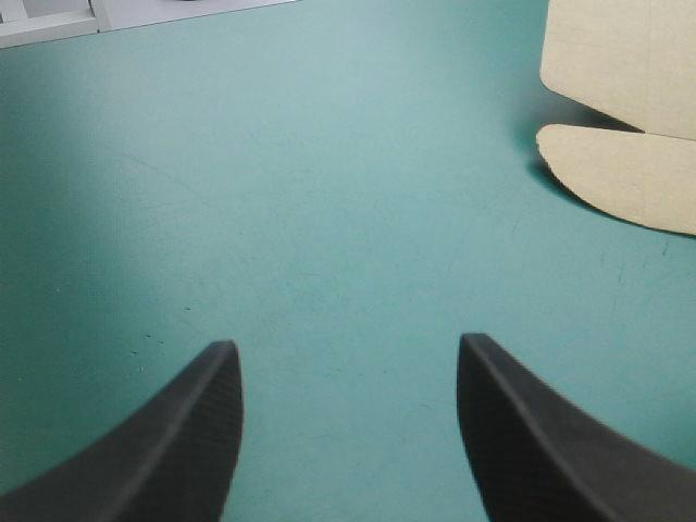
- Ranking the surface at (x=517, y=434) and the surface at (x=582, y=495) by distance from the camera, which comes out farther?
[A] the surface at (x=517, y=434)
[B] the surface at (x=582, y=495)
- [A] the surface at (x=517, y=434)
- what depth is the surface at (x=70, y=470) at
[A] 71 millimetres
[B] 13 millimetres
[C] 23 millimetres
[D] 41 millimetres
- [A] 71 millimetres
- Which is closer to the camera if you compare the surface at (x=475, y=409) and the surface at (x=558, y=494)?
[A] the surface at (x=558, y=494)
[B] the surface at (x=475, y=409)
- [A] the surface at (x=558, y=494)
- What's the z-distance of the surface at (x=206, y=398) from the camera?
[A] 43 millimetres
[B] 94 millimetres
- [B] 94 millimetres
- Could you check if the surface at (x=158, y=411) is closer to the camera than 40 millimetres?
[A] Yes
[B] No
- [B] No
